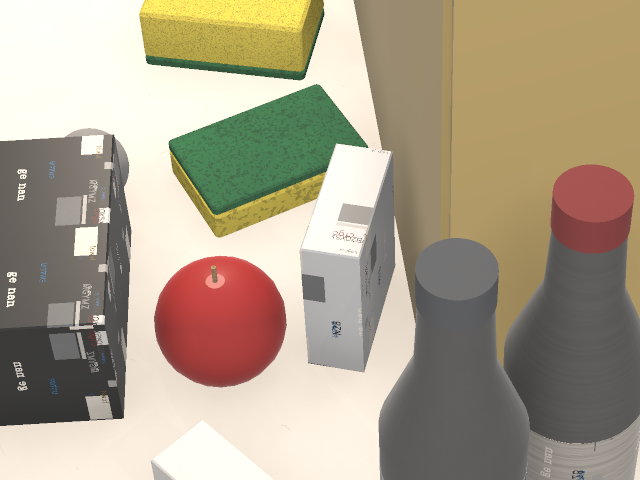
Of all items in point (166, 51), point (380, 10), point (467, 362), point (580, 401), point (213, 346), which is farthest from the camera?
point (166, 51)

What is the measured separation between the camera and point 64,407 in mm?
880

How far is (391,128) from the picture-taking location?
936mm

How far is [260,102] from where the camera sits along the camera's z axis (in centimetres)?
104.2

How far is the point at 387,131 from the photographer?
96.2 centimetres

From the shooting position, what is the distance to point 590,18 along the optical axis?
2.207ft

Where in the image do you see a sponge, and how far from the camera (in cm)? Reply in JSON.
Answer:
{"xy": [261, 159], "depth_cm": 97.4}

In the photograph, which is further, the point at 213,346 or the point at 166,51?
the point at 166,51

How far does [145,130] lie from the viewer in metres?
1.030

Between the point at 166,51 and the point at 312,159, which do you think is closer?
the point at 312,159

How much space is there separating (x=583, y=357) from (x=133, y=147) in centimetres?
39.7

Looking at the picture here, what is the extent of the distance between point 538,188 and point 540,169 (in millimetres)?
11

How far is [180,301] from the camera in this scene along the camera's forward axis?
86.6cm

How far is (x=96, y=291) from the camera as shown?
2.781ft

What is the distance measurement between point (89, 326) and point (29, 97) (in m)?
0.259

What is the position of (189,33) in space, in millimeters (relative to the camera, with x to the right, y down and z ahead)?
(-76, -121, 1042)

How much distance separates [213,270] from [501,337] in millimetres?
147

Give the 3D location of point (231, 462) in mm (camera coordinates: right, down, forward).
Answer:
(-41, 103, 822)
